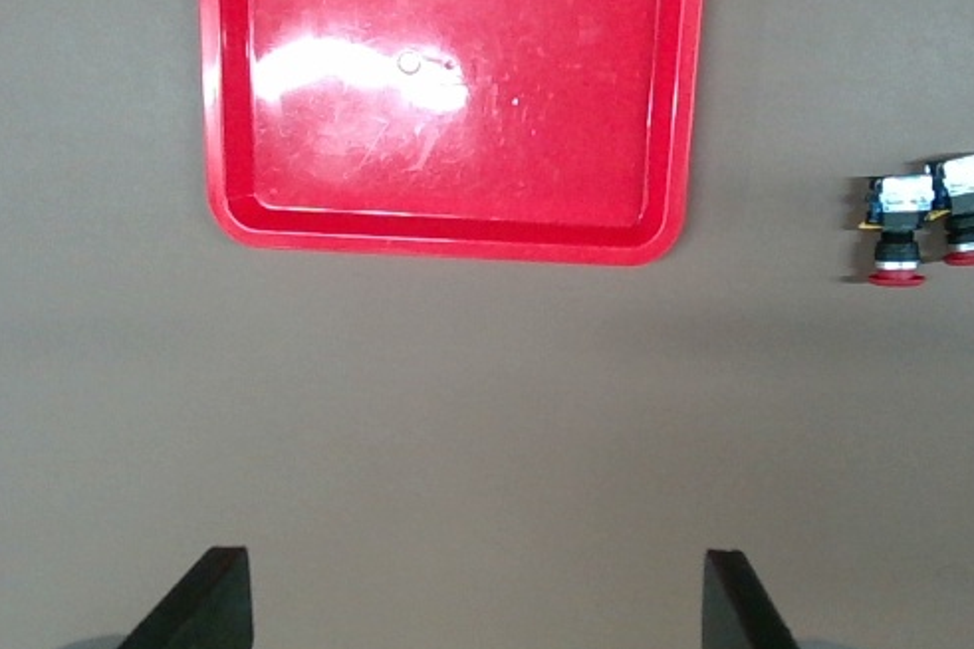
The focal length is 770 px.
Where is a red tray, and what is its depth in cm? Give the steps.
Pixel: (451, 34)
Endpoints: (203, 41), (694, 60)
Apparent size = sqrt((694 - 203)^2 + (60 - 41)^2) = 491 px
Physical size ≈ 33.3 cm
Distance = focal length * physical size / apparent size = 770 * 33.3 / 491 = 52.2 cm
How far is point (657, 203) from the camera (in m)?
0.543
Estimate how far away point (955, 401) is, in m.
0.589
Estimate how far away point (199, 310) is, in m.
0.588
